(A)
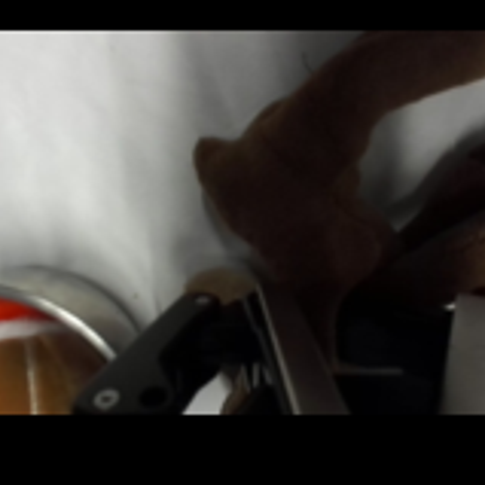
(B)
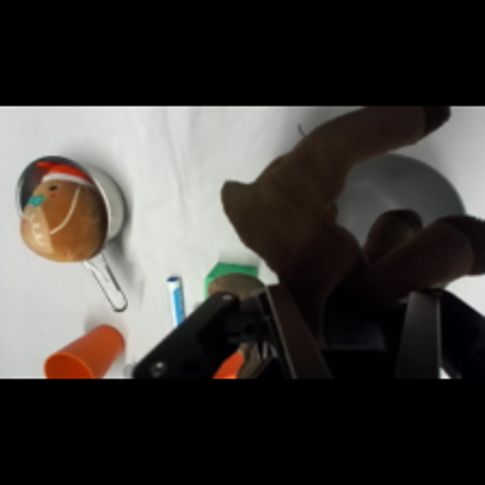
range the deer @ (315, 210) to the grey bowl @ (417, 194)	22 centimetres.
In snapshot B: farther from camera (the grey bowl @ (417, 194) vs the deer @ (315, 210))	The grey bowl.
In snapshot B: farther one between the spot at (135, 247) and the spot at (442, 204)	The spot at (135, 247).
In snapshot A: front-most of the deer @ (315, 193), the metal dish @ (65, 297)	The deer.
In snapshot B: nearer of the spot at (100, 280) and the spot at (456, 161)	The spot at (456, 161).
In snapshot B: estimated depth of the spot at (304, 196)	12 centimetres.
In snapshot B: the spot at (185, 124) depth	32 centimetres.
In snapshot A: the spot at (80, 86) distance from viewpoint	16 centimetres.
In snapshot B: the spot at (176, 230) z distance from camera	36 centimetres.
